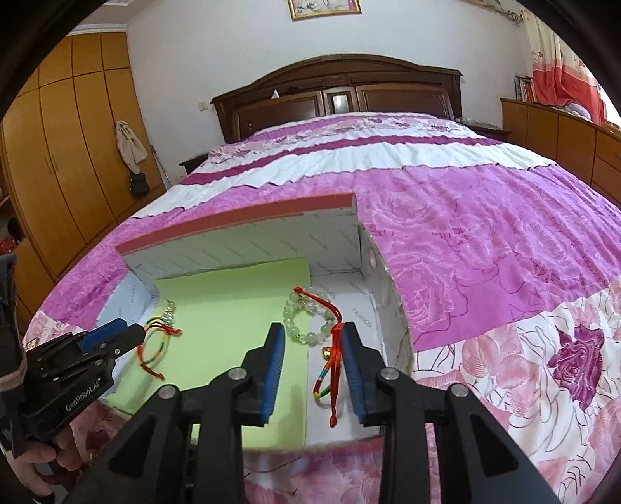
Pick the nearer of the surface at (x=230, y=385) and the surface at (x=304, y=373).
The surface at (x=230, y=385)
How far do you reckon the surface at (x=262, y=101) is from the green sheet at (x=229, y=326) (inches)? Round it.
75 inches
Compute the depth of the green sheet at (x=229, y=326) in camera coordinates. Measure in inches. Round it.
8 inches
How far is the surface at (x=172, y=104) from where the picture was taken (inches)? Round it.
61 inches
Could you work out the distance between the surface at (x=184, y=316) and the surface at (x=172, y=104) (inches)? Round it.
93 inches
